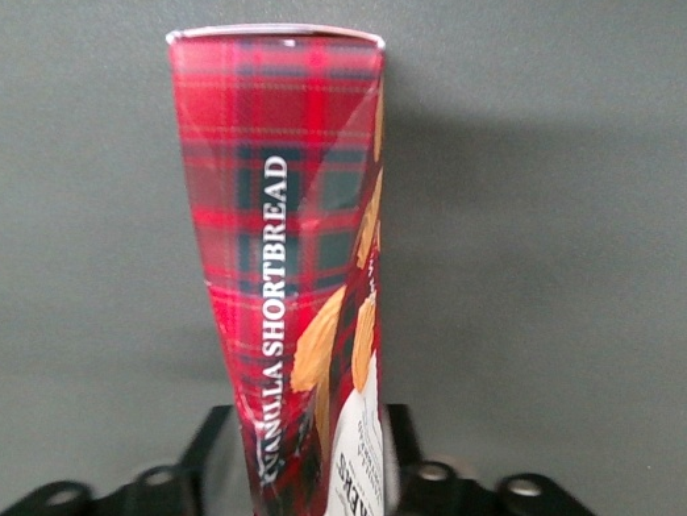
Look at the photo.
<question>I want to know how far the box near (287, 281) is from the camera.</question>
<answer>4.0 in</answer>
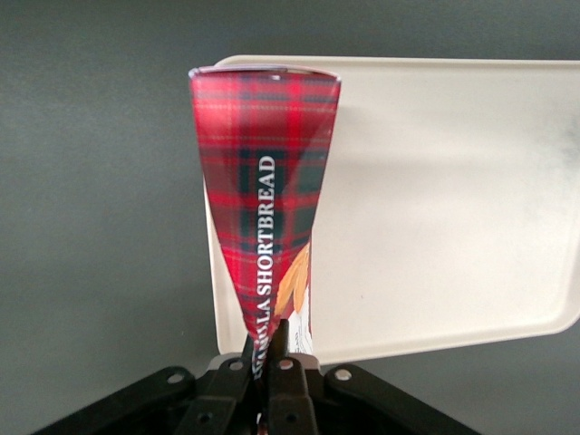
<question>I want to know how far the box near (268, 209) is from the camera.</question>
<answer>4.2 in</answer>
